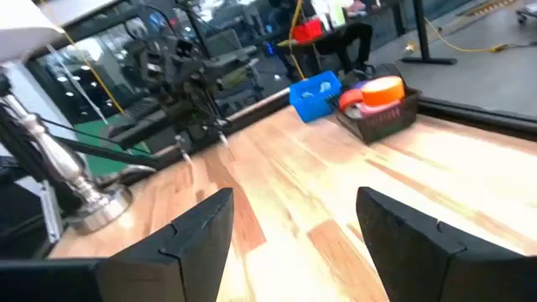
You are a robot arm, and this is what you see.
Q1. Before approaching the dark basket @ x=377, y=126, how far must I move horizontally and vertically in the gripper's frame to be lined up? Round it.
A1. Right by 15 centimetres, then down by 6 centimetres

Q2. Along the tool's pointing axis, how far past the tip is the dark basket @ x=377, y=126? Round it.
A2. Around 31 centimetres

